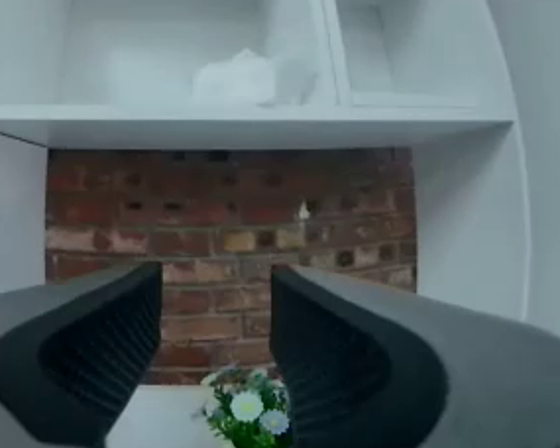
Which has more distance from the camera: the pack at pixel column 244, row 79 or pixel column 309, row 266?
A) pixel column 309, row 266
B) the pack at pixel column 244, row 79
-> A
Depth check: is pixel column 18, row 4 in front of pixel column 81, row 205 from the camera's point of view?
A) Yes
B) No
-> A
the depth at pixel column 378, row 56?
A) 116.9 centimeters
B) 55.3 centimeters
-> B
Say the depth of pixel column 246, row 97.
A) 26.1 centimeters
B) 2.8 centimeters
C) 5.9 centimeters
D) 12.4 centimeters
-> A
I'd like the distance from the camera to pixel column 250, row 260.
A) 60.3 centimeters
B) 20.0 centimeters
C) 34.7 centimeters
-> A
